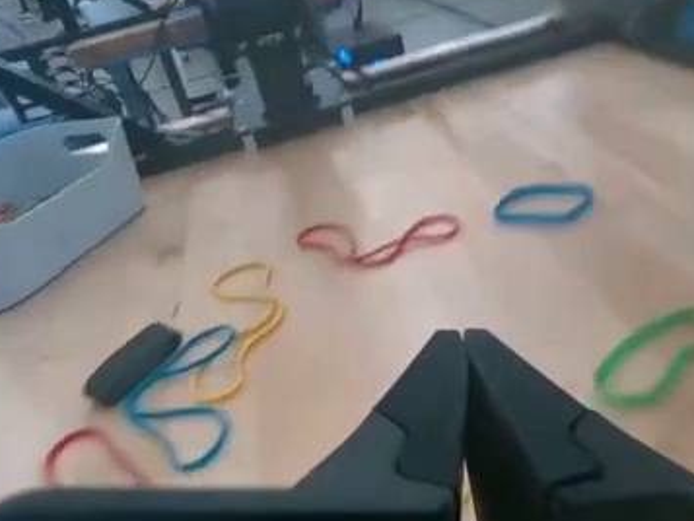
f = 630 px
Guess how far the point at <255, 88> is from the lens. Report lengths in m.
0.663 metres
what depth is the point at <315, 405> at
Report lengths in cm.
31.6 centimetres
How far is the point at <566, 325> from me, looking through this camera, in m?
0.315 metres
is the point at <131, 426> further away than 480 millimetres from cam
No
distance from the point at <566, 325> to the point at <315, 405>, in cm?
13.3 centimetres
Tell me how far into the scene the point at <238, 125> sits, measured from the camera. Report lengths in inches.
26.6 inches
